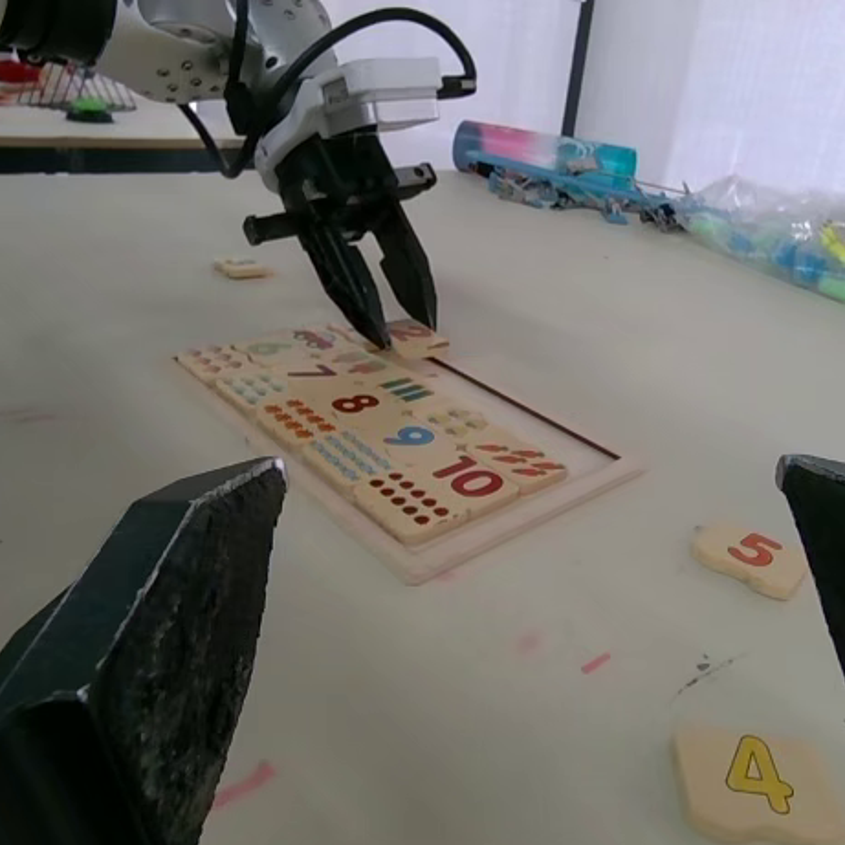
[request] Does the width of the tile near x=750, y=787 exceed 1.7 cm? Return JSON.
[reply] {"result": true}
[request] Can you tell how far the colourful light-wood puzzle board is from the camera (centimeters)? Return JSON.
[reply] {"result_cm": 28.3}
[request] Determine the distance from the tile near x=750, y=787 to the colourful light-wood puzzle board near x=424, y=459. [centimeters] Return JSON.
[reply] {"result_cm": 16.0}
